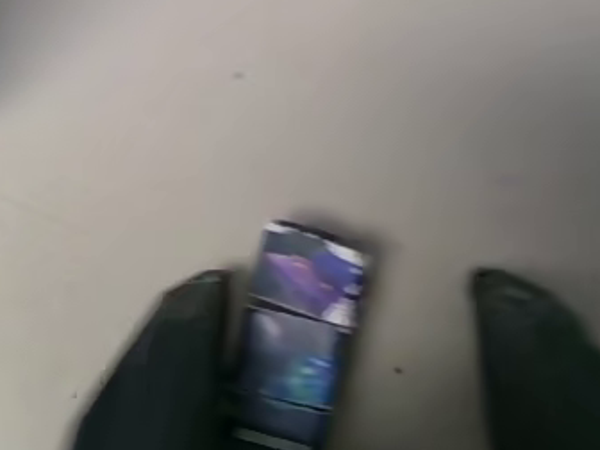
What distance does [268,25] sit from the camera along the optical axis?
0.13 metres

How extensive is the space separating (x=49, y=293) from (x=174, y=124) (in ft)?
0.12

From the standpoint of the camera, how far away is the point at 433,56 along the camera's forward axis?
12.5 centimetres

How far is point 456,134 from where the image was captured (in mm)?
123

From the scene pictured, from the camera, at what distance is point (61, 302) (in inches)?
4.88

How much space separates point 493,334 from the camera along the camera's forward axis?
0.10 meters

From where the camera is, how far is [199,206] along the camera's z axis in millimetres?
124

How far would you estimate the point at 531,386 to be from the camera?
93mm

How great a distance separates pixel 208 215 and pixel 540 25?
0.220 feet

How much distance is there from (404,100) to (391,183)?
0.01 meters

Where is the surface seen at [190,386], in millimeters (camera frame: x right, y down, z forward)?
(-14, 21, 90)

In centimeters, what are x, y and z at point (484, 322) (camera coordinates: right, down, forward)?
(2.9, 1.5, 10.8)

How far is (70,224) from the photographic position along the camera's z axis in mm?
126

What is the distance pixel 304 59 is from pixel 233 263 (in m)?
0.04

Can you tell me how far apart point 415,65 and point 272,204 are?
0.115ft

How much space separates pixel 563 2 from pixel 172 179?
0.08 m

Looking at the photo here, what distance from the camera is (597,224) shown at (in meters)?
0.12

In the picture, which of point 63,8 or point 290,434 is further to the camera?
point 63,8

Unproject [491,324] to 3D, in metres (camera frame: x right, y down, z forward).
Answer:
(0.029, 0.015, 0.106)
